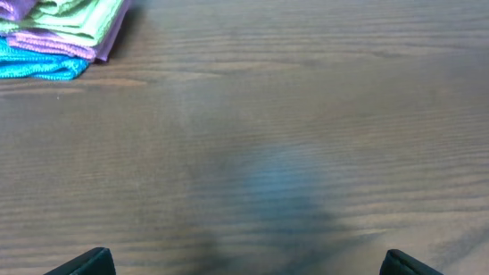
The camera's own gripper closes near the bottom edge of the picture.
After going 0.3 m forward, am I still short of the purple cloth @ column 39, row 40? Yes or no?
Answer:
no
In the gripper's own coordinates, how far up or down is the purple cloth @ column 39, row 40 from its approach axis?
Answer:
up: 56 mm
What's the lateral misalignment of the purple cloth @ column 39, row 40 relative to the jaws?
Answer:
left: 191 mm
